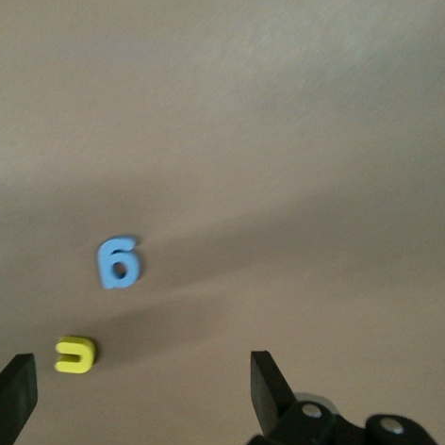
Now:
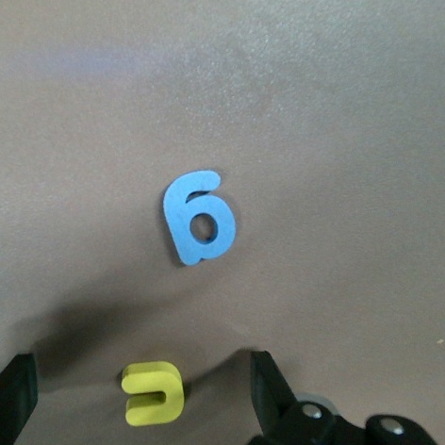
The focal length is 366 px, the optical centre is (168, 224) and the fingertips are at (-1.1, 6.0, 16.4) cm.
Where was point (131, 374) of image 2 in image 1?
[63, 342]
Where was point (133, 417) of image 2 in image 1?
[60, 366]
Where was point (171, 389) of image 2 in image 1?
[85, 355]
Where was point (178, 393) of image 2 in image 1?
[89, 358]
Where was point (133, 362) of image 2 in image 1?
[66, 335]
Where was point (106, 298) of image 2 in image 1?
[57, 296]
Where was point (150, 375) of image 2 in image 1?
[74, 345]
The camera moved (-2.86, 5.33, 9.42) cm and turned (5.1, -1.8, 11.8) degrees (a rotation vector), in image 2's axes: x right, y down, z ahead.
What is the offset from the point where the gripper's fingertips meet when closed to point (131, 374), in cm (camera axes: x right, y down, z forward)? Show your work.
In image 1: (63, 342)
Lens distortion: small
Corrected for the turn = (63, 342) rotated by (-5.1, 1.8, -11.8) degrees = (102, 397)
Parallax in x = 102 - 131 = -29 px
Pixels from centre = 102 - 168 = -66 px
Depth = (focal length * move right - pixels from centre * move ahead) / parallax = (366 * (-2.86) - (-66) * 9.42) / (-29) = (-1046.76 - (-621.72)) / (-29) = -425.04 / (-29) = 14.7 cm
Right of the camera = (x - centre x) * depth / focal length = (131 - 168) * 14.7 / 366 = -1.5 cm
Down from the camera = (y - centre y) * depth / focal length = (374 - 224) * 14.7 / 366 = 6.0 cm
From the fingertips = (right, down, depth) - fingertips = (-1.5, 6.0, 14.7) - (-1.1, 6.0, 16.4) = (-0.4, 0.0, -1.7) cm
Between the fingers? yes
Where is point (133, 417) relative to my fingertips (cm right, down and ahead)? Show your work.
In image 1: (60, 366)
Lens distortion: small
Corrected for the turn = (60, 366) rotated by (-5.1, 1.8, -11.8) degrees = (104, 422)
Parallax in x = 104 - 133 = -29 px
Pixels from centre = 104 - 168 = -64 px
Depth = (focal length * move right - pixels from centre * move ahead) / parallax = (366 * (-2.86) - (-64) * 9.42) / (-29) = (-1046.76 - (-602.88)) / (-29) = -443.88 / (-29) = 15.3 cm
Right of the camera = (x - centre x) * depth / focal length = (133 - 168) * 15.3 / 366 = -1.5 cm
Down from the camera = (y - centre y) * depth / focal length = (417 - 224) * 15.3 / 366 = 8.1 cm
From the fingertips = (right, down, depth) - fingertips = (-1.5, 8.1, 15.3) - (-1.1, 6.0, 16.4) = (-0.4, 2.1, -1.1) cm
Between the fingers? no
